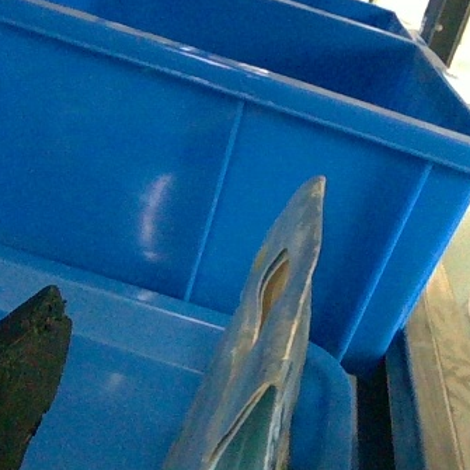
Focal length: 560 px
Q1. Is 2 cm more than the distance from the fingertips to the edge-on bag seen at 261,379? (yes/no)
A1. no

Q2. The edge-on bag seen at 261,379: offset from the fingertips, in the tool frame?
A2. left: 0.7 cm, down: 3.5 cm, forward: 1.3 cm

